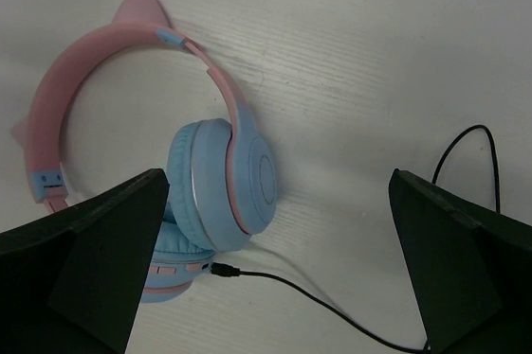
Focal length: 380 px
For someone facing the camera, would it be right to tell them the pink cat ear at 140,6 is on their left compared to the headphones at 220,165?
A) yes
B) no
B
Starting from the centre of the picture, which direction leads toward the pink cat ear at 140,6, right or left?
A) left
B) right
A
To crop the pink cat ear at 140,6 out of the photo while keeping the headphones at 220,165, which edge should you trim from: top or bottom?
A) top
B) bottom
A
